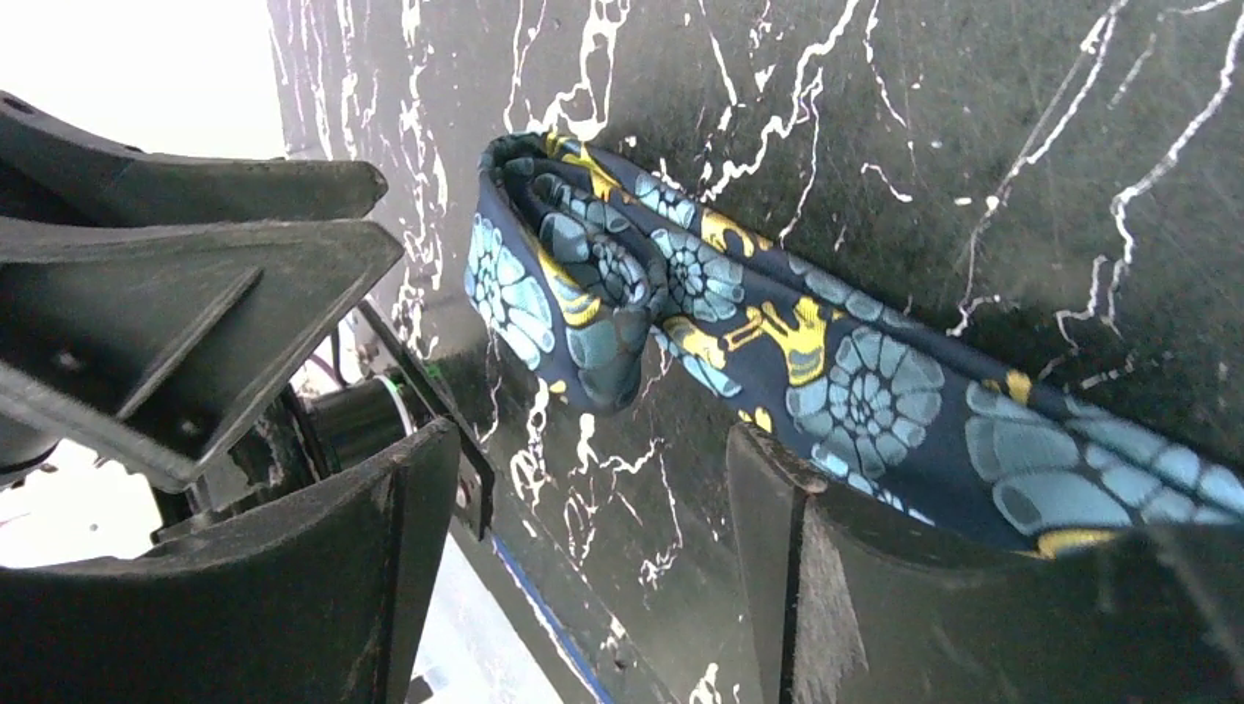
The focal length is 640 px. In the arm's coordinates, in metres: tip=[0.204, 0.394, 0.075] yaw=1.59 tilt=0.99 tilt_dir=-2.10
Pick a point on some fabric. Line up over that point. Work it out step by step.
Fabric: pixel (606, 264)
Where the gripper would land: (730, 378)
Offset right in the image ≈ -0.029 m
Offset up in the image ≈ 0.030 m
Image right, in the arm's axes = (cos(yaw), sin(yaw)) = (cos(1.59), sin(1.59)) = (-0.019, 1.000)
Image up, in the arm's axes = (-sin(yaw), cos(yaw)) = (-1.000, -0.019)
Move = offset right × image right + offset up × image up = -0.029 × (-0.019, 1.000) + 0.030 × (-1.000, -0.019) = (-0.029, -0.030) m
New position = tip + move = (0.204, 0.394) + (-0.029, -0.030) = (0.175, 0.364) m
Distance to move = √((-0.029)² + (-0.030)²) = 0.042 m
Lined up before moving (within 0.02 m)? 0.042 ≥ 0.02, so no
